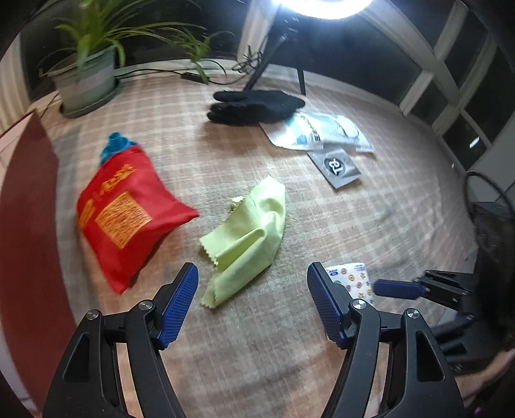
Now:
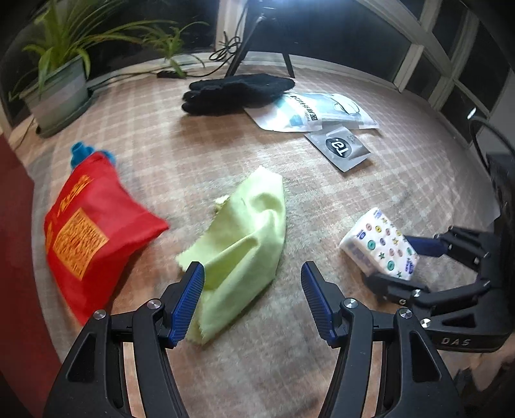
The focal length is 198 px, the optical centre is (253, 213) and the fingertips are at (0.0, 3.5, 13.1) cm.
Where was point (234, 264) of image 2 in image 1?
[245, 248]
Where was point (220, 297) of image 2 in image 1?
[232, 270]
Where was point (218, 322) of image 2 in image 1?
[229, 291]
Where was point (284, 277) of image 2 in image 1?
[279, 263]
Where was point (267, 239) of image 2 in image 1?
[271, 233]
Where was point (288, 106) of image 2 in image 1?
[297, 125]
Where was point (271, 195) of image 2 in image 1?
[275, 200]
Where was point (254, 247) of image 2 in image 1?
[261, 237]
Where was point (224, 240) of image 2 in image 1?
[237, 229]
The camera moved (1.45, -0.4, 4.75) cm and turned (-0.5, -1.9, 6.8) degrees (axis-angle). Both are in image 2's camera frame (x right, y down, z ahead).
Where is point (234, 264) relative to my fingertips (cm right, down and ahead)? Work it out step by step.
Same point in image 1: (245, 248)
Lens distortion: small
Corrected for the turn = (245, 248) rotated by (0.5, 1.9, -6.8) degrees = (256, 247)
Shift in x = 256 - 234 = 22 px
Pixels from centre = 256 - 253 = 3 px
Depth = (focal length * move right - pixels from centre * move ahead) / shift = (198 * 1.45 - 3 * 4.75) / 22 = (287.1 - 14.25) / 22 = 272.85 / 22 = 12.4 cm
Right of the camera = (x - centre x) * depth / focal length = (234 - 253) * 12.4 / 198 = -1.2 cm
Down from the camera = (y - centre y) * depth / focal length = (264 - 213) * 12.4 / 198 = 3.2 cm
Offset = (right, down, depth) - fingertips = (-1.2, 3.2, 12.4) - (0.0, 3.5, 13.1) = (-1.2, -0.3, -0.7) cm
Is that point where the fingertips would close? yes
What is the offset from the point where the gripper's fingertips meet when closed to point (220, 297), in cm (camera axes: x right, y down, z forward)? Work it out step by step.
Same point in image 1: (232, 270)
Lens distortion: too large to triangulate
Depth ~ 11.4 cm
Right of the camera ~ -2.1 cm
Down from the camera ~ 5.2 cm
Offset = (right, down, depth) - fingertips = (-2.1, 5.2, 11.4) - (0.0, 3.5, 13.1) = (-2.1, 1.7, -1.7) cm
Is that point where the fingertips would close? maybe
